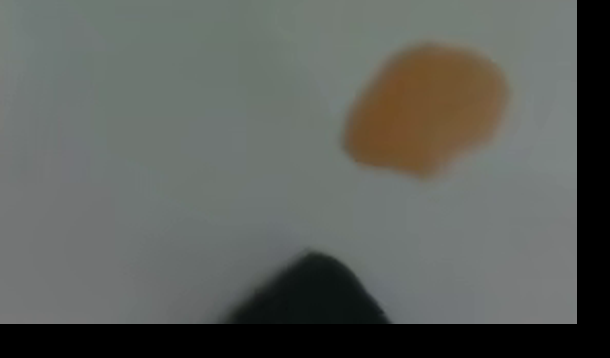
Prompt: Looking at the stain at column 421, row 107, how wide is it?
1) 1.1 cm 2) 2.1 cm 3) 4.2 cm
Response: 3

